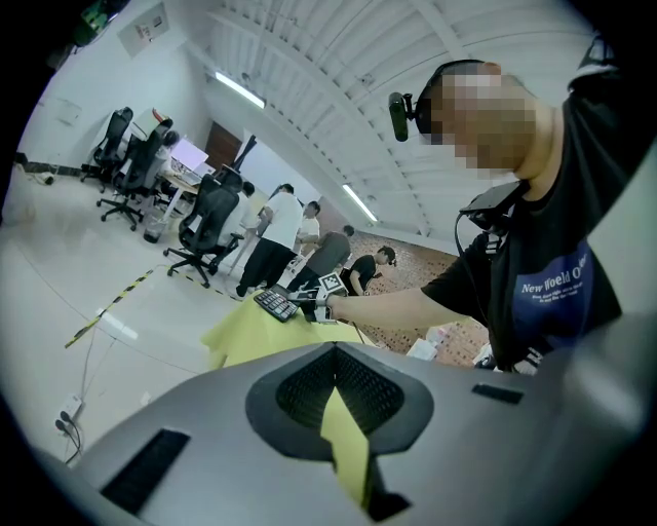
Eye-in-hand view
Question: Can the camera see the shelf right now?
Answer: nope

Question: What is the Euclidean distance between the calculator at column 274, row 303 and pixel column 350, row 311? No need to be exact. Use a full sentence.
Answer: Between the calculator at column 274, row 303 and pixel column 350, row 311, the distance is 0.2 metres.

